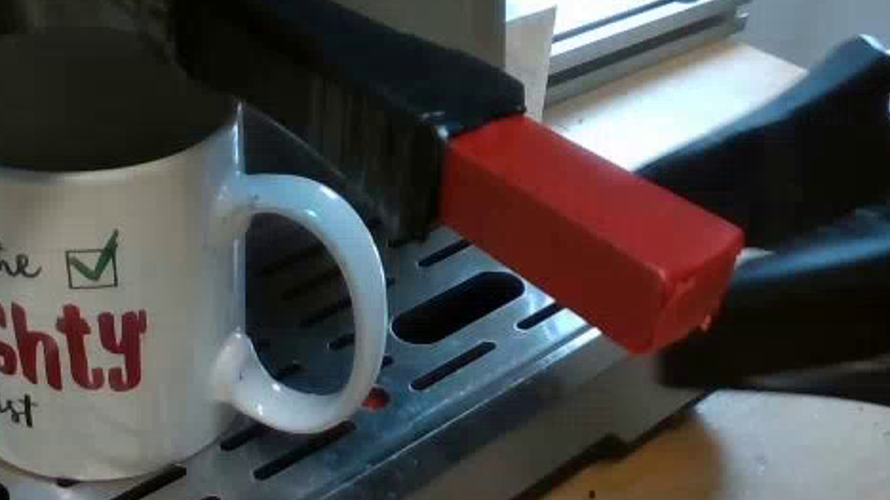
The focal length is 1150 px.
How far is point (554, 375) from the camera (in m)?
0.367
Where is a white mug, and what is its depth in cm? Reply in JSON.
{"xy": [84, 196], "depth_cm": 25.8}
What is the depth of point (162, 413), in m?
0.307
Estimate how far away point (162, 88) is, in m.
0.306
